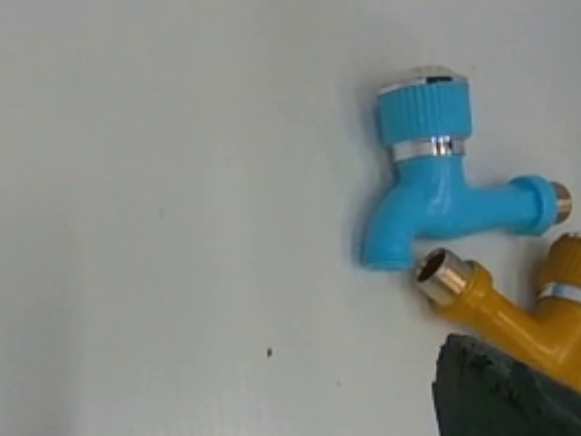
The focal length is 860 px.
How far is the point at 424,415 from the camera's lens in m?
0.357

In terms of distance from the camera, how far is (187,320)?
1.030 ft

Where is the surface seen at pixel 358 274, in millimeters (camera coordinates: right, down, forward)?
(27, 24, 357)

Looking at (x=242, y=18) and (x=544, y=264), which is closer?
(x=242, y=18)

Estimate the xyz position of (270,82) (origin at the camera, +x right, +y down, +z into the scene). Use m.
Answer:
(-0.009, -0.056, 0.360)

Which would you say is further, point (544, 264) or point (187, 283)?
point (544, 264)

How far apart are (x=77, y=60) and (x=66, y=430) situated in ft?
0.445

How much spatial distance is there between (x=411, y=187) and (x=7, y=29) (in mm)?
170

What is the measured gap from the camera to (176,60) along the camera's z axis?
34.0cm

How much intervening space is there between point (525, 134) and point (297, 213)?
13.9cm

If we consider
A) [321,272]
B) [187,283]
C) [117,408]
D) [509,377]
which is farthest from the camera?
[321,272]

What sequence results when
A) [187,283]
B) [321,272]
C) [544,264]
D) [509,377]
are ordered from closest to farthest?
[509,377], [187,283], [321,272], [544,264]

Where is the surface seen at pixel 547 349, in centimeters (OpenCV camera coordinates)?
(10.6, 5.5, 37.1)

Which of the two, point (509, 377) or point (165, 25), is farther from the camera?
point (165, 25)

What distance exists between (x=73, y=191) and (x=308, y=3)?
0.142 meters

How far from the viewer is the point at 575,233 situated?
0.427m

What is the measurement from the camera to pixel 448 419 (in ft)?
0.472

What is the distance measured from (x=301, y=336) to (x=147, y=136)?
0.319 feet

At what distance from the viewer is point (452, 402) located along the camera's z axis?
14.2 cm

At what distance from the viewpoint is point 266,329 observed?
1.082ft

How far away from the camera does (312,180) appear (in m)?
0.357

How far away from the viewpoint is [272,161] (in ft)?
1.148

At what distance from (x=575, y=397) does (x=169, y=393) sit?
21.0 cm
